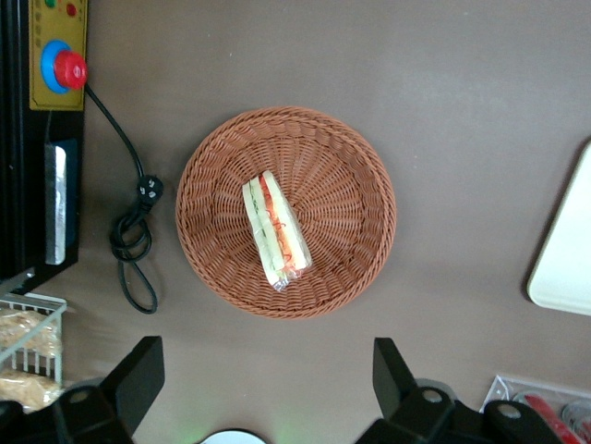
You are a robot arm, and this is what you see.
Prompt: At what distance from the camera does the spot at pixel (101,289) appear? In cm, please. No need to be exact.
Response: Roughly 58 cm

Prompt: depth of the spot at pixel (561,227)
In cm, please. No need to be exact.
Response: Roughly 52 cm

Prompt: At which pixel can you see a sandwich, and how far away, in cm?
Response: (275,232), 44 cm

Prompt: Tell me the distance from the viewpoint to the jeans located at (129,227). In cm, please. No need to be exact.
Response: I can't tell, because I don't see any jeans.

